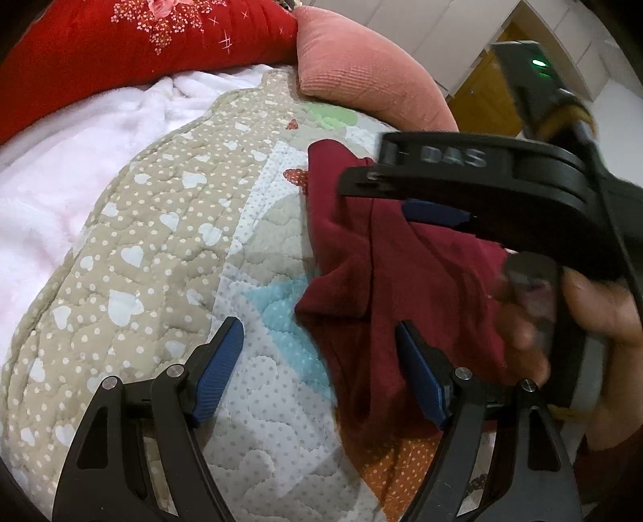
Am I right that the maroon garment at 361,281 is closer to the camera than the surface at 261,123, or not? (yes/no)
Yes
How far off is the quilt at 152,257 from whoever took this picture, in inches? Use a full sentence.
The quilt at 152,257 lies at roughly 4.1 in from the camera.
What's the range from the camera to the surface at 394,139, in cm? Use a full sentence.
The estimated depth of the surface at 394,139 from the camera is 9.0 cm.
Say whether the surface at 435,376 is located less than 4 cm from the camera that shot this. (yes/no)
No
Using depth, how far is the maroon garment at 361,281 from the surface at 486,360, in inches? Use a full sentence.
distance from the maroon garment at 361,281 to the surface at 486,360 is roughly 4.3 in
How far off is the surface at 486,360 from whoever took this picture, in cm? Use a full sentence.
The surface at 486,360 appears at a camera distance of 13.2 cm.
